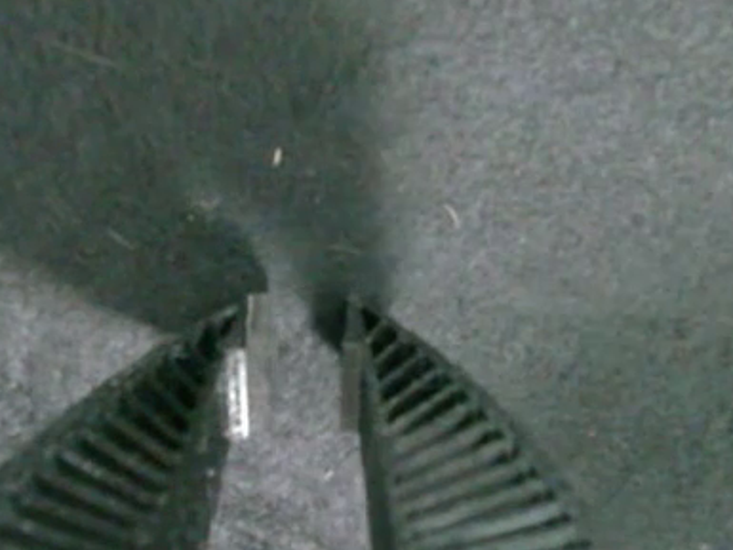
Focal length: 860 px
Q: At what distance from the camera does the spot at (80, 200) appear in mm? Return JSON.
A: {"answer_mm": 113}
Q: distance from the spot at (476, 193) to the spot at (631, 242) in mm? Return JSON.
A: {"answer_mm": 24}
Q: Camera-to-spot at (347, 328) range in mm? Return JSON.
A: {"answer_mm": 117}
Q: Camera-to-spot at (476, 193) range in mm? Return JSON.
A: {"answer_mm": 119}
